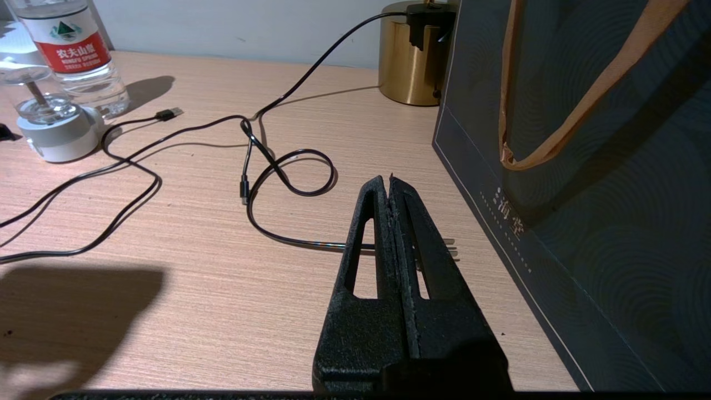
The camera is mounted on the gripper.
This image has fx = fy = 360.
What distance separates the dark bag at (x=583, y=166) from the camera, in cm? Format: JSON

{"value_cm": 19.9}

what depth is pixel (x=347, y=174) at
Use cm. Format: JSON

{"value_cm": 38.5}

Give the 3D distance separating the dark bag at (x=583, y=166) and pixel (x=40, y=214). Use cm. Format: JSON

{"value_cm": 44.4}

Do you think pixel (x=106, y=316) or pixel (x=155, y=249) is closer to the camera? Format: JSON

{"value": "pixel (x=106, y=316)"}

